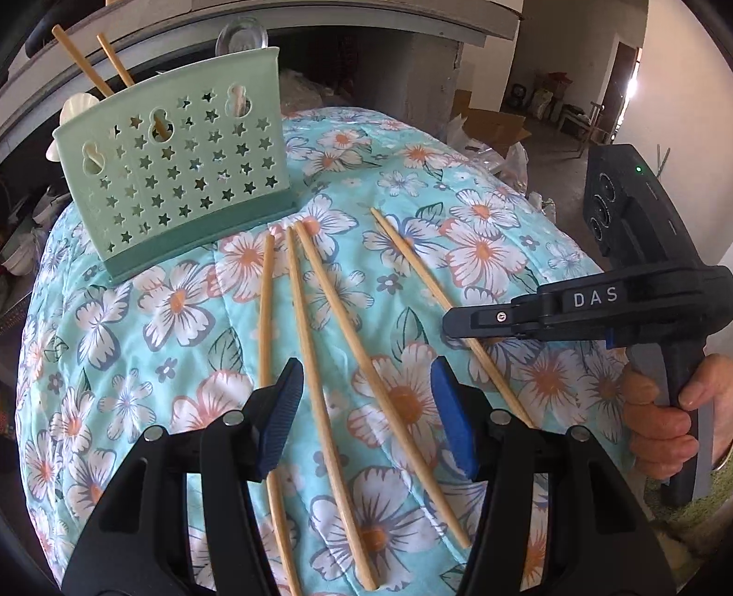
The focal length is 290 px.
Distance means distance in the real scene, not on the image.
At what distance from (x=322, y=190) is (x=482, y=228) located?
0.471ft

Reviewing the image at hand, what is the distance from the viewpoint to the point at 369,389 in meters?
0.15

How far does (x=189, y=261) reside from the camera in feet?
0.62

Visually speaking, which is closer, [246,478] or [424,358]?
[246,478]

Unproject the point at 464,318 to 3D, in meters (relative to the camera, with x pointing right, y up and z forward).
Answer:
(0.057, -0.012, 0.161)

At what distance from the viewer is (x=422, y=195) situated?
9.92 inches

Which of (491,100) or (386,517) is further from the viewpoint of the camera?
(491,100)

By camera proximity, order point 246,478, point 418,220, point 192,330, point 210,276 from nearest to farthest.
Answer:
point 246,478, point 192,330, point 210,276, point 418,220

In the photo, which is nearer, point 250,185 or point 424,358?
point 424,358

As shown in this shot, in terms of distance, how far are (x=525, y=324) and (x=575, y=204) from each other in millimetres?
1941

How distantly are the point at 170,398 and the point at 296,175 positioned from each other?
0.24 meters

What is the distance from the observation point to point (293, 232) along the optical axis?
0.688 ft

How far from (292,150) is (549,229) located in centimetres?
29.6

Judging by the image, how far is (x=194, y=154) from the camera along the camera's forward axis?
0.16 metres

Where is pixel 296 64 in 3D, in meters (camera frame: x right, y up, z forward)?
(-0.209, 0.689, 0.618)

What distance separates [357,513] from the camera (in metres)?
0.11

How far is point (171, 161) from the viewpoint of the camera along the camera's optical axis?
0.15 meters

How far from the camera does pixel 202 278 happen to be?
179 mm

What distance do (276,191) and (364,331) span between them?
5.44 inches

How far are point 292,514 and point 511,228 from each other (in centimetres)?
26.2

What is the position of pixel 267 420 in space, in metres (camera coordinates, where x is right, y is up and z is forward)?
(-0.030, -0.037, 0.077)

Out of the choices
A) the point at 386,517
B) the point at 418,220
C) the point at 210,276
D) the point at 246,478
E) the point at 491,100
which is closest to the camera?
the point at 246,478

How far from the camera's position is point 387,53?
0.43 metres
